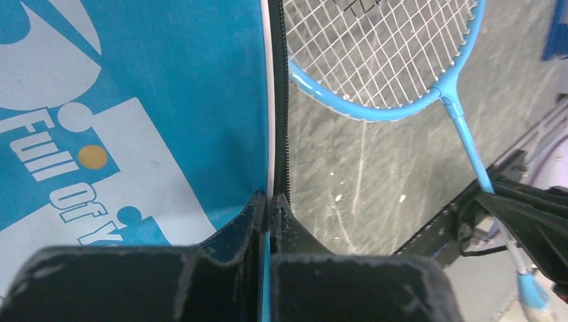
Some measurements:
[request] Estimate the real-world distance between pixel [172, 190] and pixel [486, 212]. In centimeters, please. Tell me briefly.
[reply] Somewhere around 49 cm.
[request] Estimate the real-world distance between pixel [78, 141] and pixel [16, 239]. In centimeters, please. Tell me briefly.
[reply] Somewhere around 6 cm.
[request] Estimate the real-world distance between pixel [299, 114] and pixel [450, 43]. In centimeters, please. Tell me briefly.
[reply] Somewhere around 20 cm.
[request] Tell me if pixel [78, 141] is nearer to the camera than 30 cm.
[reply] yep
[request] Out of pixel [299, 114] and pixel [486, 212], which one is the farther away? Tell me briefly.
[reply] Pixel [486, 212], I'd say.
